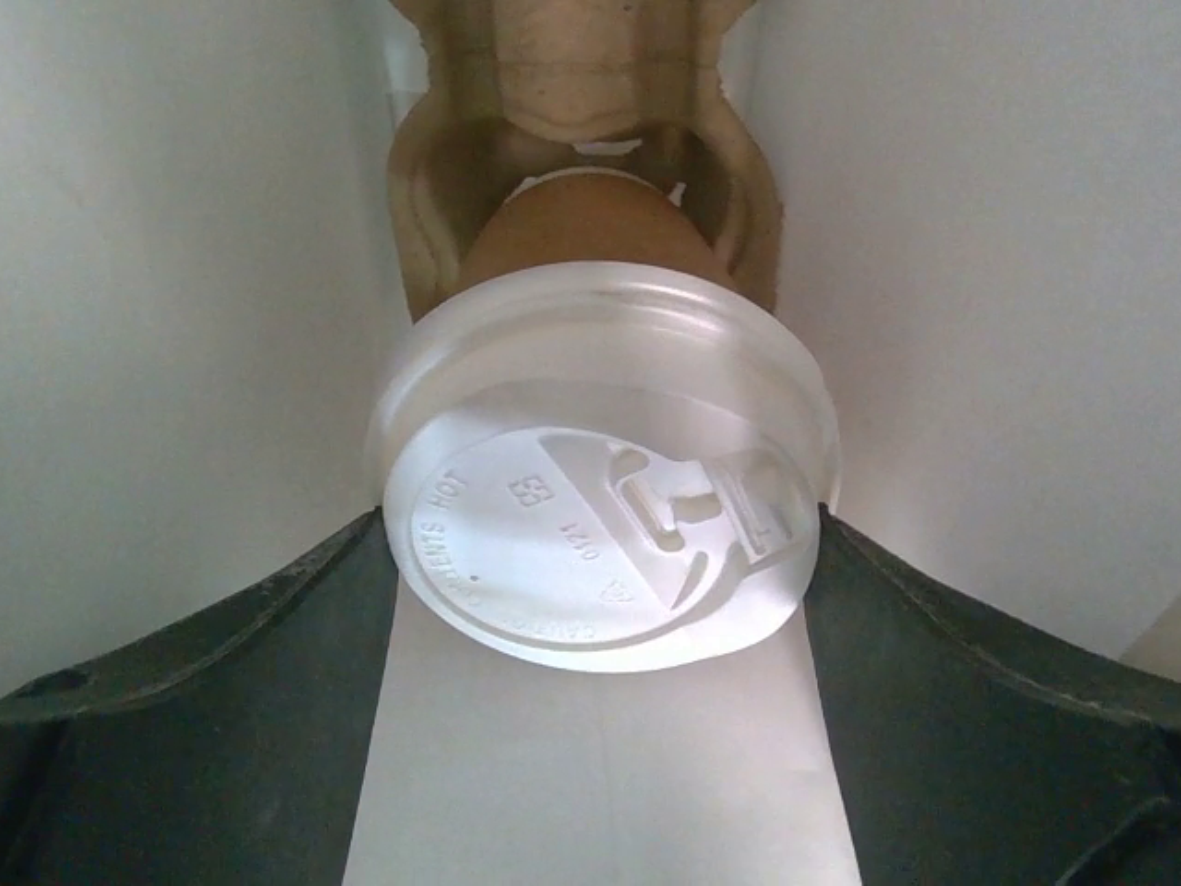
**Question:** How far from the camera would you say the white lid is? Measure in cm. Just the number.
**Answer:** 12.2

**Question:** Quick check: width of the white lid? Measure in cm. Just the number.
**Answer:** 8.0

